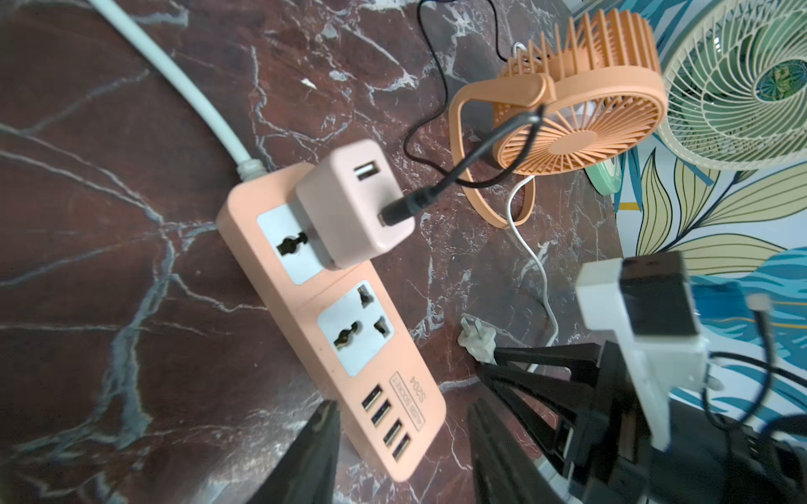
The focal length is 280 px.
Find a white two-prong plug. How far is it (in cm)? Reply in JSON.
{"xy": [478, 341], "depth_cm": 24.0}
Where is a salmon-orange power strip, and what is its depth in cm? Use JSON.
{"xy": [349, 332], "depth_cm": 14.5}
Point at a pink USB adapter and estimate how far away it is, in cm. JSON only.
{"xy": [354, 204], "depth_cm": 10.3}
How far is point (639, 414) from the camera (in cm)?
16.3
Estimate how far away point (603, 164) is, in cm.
50.2
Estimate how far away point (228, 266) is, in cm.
14.0
